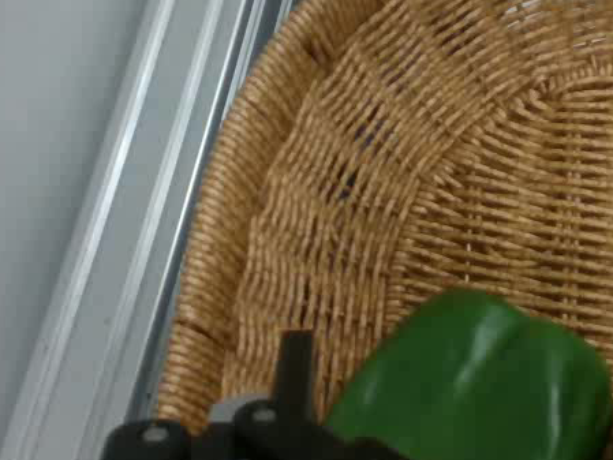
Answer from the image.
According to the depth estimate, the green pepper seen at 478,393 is 22 cm from the camera.
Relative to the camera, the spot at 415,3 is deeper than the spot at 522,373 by 6 cm.
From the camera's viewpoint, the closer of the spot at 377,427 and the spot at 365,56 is the spot at 377,427.
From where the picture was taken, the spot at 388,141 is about 29 cm away.
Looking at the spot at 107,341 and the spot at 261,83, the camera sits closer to the spot at 261,83.
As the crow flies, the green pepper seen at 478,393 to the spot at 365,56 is 12 cm.
